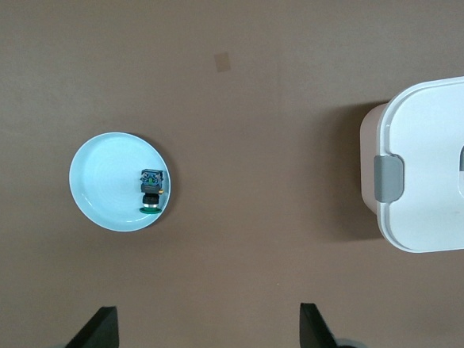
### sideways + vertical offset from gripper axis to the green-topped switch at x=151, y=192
5.1 inches to the left; 1.2 inches up

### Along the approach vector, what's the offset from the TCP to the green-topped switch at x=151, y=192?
15.2 inches

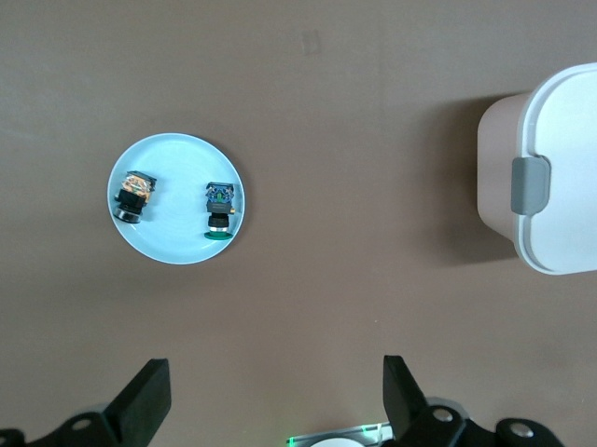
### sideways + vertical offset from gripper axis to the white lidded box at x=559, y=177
11.5 inches to the right; 3.8 inches up

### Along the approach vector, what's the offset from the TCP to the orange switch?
12.7 inches

